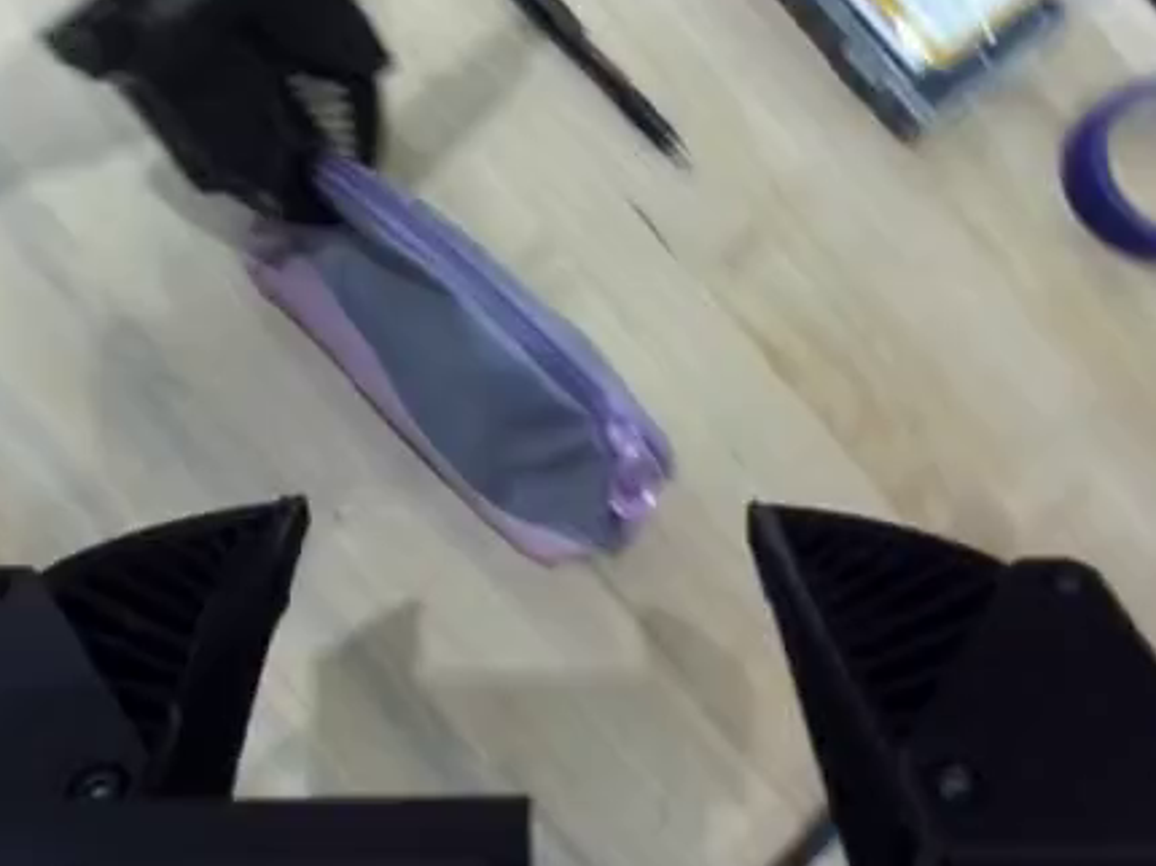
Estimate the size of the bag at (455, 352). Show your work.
True span ≈ 17.9 cm
Endpoints: (327, 229), (635, 525)
Apparent span = √((635 − 327)² + (525 − 229)²) = 427 px
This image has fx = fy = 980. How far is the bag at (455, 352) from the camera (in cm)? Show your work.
Depth = focal length × true span ÷ apparent span = 980 × 17.9 ÷ 427 = 41.1 cm
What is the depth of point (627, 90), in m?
0.502
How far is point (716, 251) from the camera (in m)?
0.499
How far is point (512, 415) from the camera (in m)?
0.397
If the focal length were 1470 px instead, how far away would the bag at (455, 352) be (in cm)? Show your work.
Depth = focal length × true span ÷ apparent span = 1470 × 17.9 ÷ 427 = 61.6 cm
